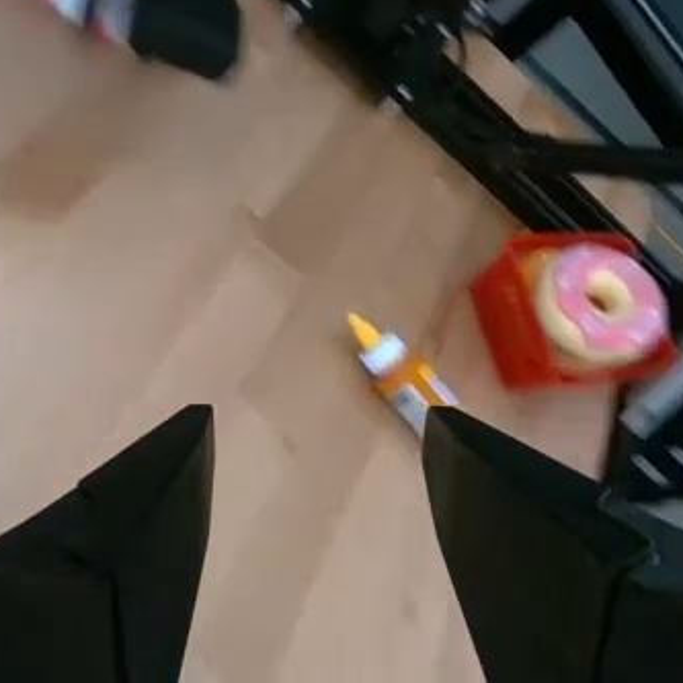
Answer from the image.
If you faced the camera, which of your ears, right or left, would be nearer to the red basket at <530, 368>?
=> Left.
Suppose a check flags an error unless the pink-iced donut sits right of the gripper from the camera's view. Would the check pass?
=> Yes.
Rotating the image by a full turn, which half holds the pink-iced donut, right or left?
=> Right.
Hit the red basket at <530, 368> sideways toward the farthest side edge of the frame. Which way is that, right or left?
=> Left.
